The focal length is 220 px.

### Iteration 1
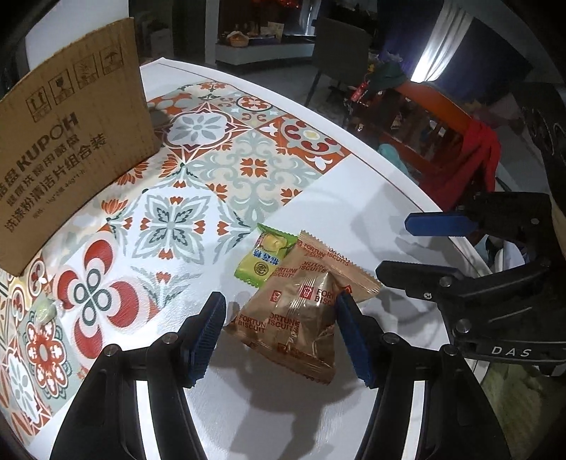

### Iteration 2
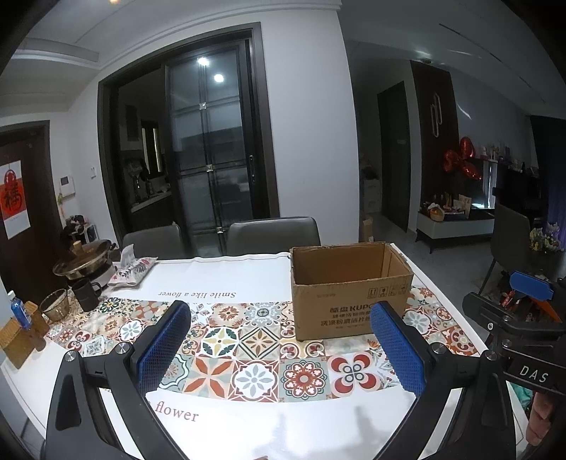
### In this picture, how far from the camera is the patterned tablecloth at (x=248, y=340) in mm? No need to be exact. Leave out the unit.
439

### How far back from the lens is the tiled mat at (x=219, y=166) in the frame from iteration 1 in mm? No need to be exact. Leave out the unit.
190

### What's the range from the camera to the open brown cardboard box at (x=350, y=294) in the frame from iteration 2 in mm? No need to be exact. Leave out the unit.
364

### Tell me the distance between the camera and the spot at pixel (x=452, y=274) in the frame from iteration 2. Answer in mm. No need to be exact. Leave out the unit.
1632

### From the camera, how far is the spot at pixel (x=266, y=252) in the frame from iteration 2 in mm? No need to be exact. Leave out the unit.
863

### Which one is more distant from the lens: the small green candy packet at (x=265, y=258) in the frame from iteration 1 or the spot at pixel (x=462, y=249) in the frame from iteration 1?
spot at pixel (x=462, y=249) in the frame from iteration 1

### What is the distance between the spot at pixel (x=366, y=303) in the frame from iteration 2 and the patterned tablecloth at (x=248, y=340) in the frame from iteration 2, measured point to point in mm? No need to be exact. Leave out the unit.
262

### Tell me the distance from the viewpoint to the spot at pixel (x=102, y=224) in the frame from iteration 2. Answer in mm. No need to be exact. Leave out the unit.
1594

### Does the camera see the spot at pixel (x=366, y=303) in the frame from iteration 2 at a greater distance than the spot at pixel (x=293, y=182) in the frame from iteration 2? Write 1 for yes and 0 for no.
0

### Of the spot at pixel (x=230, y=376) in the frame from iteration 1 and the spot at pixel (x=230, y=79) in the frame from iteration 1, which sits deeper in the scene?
spot at pixel (x=230, y=79) in the frame from iteration 1

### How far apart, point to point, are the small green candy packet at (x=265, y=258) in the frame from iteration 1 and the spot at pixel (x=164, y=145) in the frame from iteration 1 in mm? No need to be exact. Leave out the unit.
173

